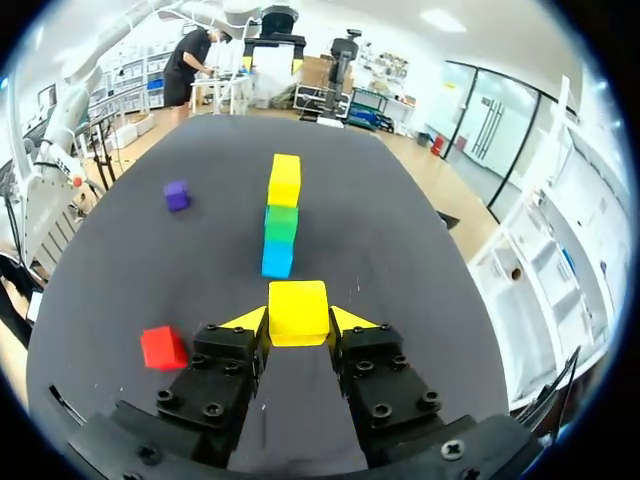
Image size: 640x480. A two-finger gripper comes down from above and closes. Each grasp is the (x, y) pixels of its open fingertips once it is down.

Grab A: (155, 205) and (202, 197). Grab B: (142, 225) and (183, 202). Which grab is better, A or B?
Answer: A

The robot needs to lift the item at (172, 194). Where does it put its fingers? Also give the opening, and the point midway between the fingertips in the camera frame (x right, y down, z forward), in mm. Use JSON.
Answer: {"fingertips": [[162, 203], [194, 196]], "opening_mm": 54, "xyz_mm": [-192, -50, 272]}

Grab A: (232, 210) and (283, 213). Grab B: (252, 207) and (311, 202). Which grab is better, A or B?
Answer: B

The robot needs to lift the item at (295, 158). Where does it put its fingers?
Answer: [[258, 202], [306, 206]]

